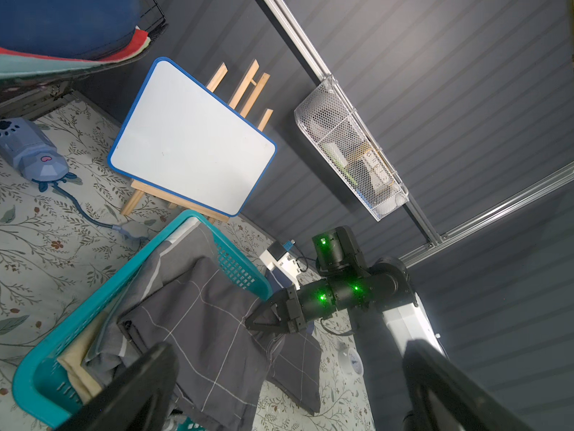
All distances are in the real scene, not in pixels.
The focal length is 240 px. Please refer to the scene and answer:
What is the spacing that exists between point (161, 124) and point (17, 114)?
29.1 centimetres

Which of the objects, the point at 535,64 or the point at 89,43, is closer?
the point at 89,43

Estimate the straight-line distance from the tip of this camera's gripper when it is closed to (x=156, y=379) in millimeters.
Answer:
47

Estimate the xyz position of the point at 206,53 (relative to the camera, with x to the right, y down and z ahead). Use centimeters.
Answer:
(-19.0, -35.7, 57.0)

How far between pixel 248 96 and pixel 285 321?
0.429m

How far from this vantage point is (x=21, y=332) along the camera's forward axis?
0.310 m

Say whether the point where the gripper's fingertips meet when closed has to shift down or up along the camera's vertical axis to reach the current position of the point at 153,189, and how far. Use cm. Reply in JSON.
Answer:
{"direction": "up", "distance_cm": 10.0}

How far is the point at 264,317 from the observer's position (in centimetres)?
41.3

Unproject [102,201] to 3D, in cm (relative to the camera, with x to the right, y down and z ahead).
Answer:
(-36.8, -2.7, 48.3)

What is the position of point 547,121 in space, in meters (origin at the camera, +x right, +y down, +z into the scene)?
(0.758, -0.255, 0.696)

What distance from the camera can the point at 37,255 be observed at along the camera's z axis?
36.3cm

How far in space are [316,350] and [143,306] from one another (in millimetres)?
539

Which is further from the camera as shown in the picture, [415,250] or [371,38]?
[415,250]

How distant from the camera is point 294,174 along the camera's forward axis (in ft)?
2.546

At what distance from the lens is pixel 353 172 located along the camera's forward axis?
654 millimetres

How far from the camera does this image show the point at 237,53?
571mm

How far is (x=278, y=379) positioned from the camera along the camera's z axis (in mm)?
545

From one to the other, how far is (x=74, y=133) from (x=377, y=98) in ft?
2.341

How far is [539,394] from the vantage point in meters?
0.607

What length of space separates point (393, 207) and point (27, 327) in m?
0.785

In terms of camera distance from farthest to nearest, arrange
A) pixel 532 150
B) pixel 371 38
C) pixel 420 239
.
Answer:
pixel 420 239, pixel 532 150, pixel 371 38

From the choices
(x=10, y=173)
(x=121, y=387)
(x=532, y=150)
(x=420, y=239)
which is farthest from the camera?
(x=420, y=239)

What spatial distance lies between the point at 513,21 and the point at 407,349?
0.802 m

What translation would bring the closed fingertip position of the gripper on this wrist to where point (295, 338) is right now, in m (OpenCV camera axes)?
(0.023, 0.267, 0.568)

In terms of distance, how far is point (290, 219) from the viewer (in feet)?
2.913

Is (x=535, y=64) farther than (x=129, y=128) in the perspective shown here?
Yes

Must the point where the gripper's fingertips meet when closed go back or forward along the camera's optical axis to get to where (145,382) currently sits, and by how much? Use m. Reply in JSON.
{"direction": "back", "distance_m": 0.018}
